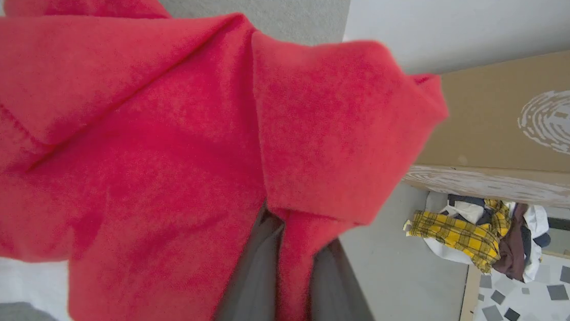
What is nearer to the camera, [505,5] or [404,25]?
[505,5]

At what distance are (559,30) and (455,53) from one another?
17.1 centimetres

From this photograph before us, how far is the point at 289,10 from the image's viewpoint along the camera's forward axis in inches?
9.21

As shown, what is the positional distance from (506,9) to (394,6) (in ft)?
0.618

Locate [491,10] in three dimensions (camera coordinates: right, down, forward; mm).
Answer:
(366, -266, 431)

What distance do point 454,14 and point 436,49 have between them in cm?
8.9

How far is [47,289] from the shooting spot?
0.435ft

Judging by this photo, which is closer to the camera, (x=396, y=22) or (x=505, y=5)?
(x=505, y=5)

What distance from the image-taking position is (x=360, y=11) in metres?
0.518

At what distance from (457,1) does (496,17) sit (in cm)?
7.9

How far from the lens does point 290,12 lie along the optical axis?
235 mm

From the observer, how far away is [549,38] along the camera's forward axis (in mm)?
436

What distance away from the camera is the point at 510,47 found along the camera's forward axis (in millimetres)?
481

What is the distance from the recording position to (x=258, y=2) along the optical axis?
0.213m

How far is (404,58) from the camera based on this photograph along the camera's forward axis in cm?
59.6

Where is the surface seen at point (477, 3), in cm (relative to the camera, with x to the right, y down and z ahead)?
(33.8, -27.6, 42.9)

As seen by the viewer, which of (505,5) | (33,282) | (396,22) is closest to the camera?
(33,282)
